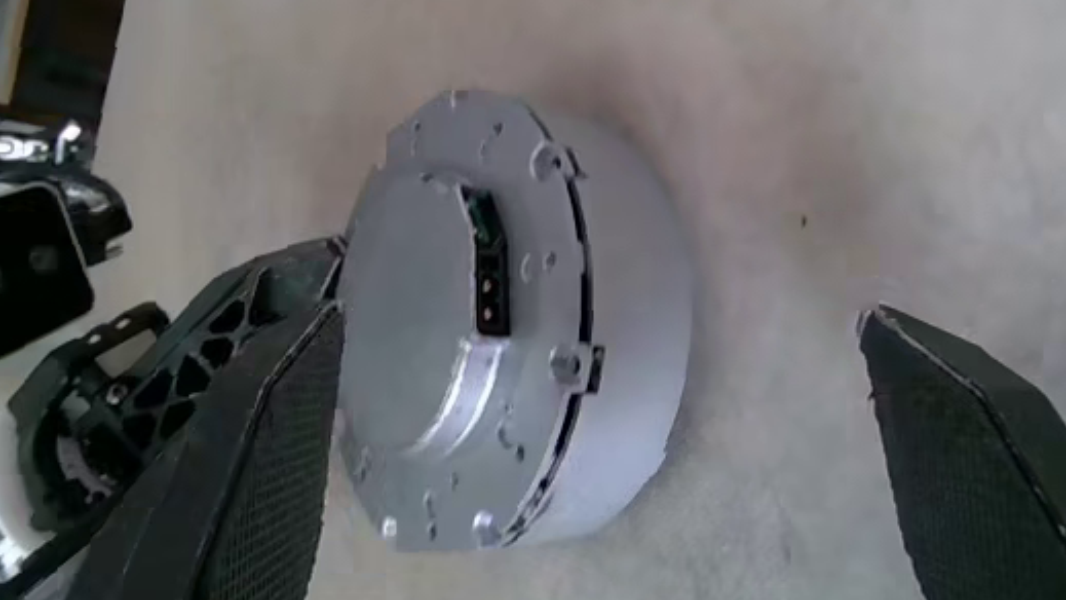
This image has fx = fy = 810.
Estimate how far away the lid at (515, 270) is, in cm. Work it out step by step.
Real size ≈ 8.6 cm
Opposite edges: (515, 97), (515, 543)
Size in the image = 543 - 97 = 446 px
Distance = focal length · real size / size in the image = 810 · 8.6 / 446 = 15.6 cm
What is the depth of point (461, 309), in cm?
15.4
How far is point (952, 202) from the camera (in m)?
0.125
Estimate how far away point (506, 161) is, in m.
0.162
